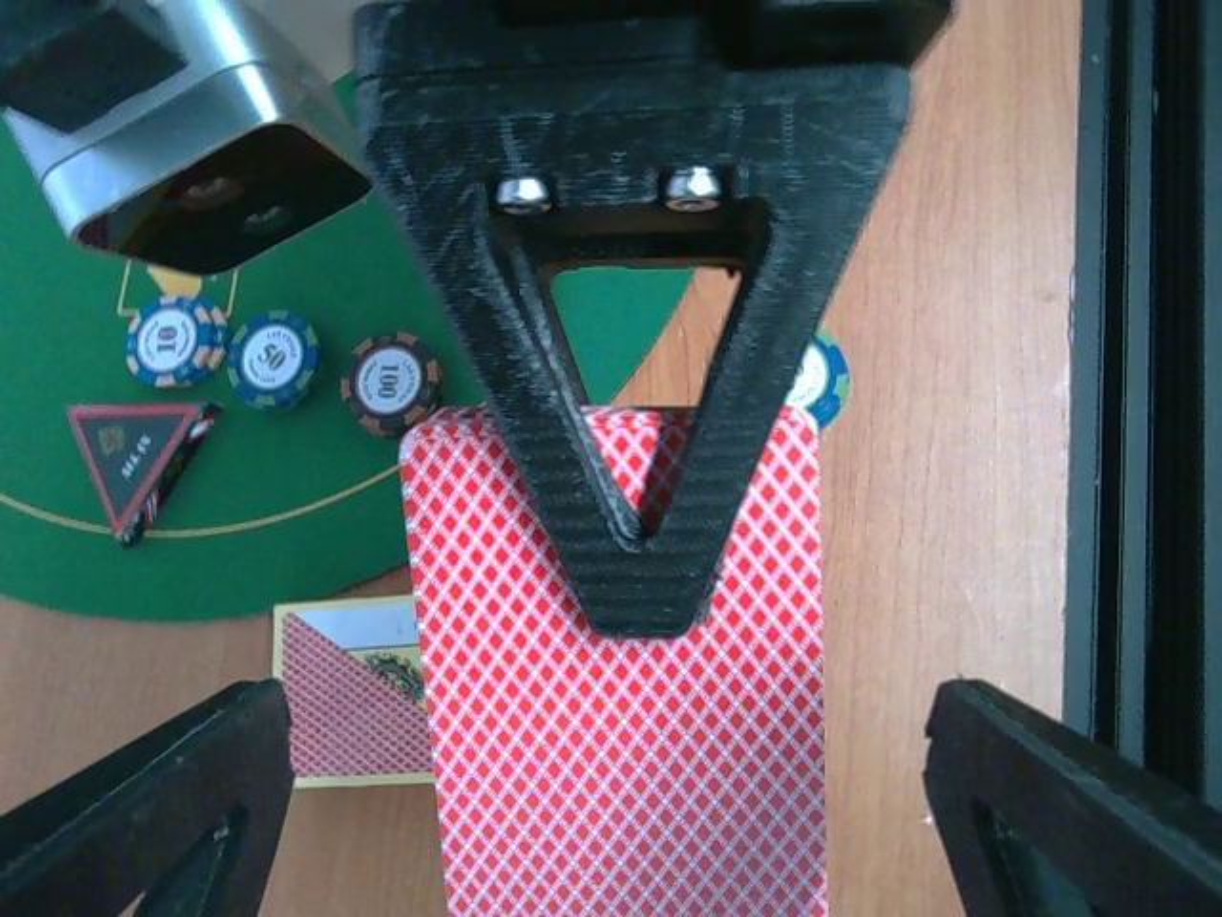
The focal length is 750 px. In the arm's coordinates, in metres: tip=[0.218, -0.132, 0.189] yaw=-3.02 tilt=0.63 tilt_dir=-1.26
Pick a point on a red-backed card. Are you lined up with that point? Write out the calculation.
Red-backed card: pixel (625, 778)
Where the gripper would land, going straight down: (678, 648)
Error right in the picture: about 0.005 m, after correcting for the viewing angle (in raw pixels, the point is left of the landing spot)
Error up in the picture: about 0.001 m
Picture right, in the arm's axes = (cos(yaw), sin(yaw)) = (cos(-3.02), sin(-3.02)) = (-0.993, -0.121)
Picture up, in the arm's axes = (-sin(yaw), cos(yaw)) = (0.121, -0.993)
Move = error right * picture right + error up * picture up = 0.005 * (-0.993, -0.121) + 0.001 * (0.121, -0.993) = (-0.005, -0.002) m
Goal = tip + move = (0.218, -0.132) + (-0.005, -0.002) = (0.213, -0.134) m
Length of the move = sqrt((-0.005)^2 + (-0.002)^2) = 0.005 m
Lined up (within 0.02 m)? 0.005 < 0.02, so yes
